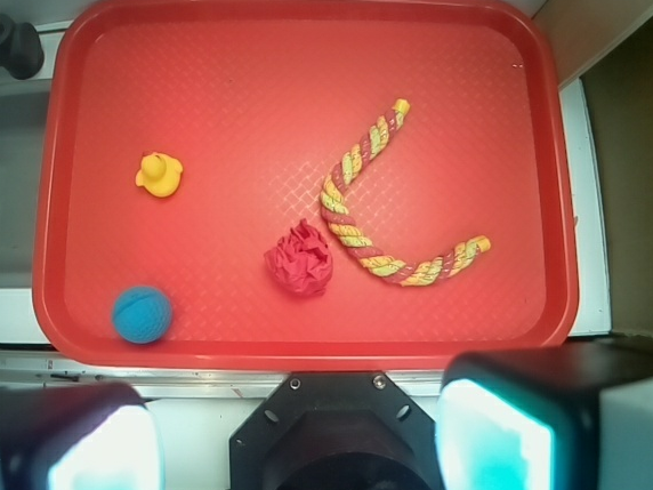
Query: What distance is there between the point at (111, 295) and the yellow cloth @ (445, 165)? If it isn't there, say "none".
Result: none
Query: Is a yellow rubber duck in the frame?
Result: yes
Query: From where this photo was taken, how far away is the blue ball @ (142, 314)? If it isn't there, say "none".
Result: 239mm
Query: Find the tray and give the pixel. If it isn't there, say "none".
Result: (297, 23)
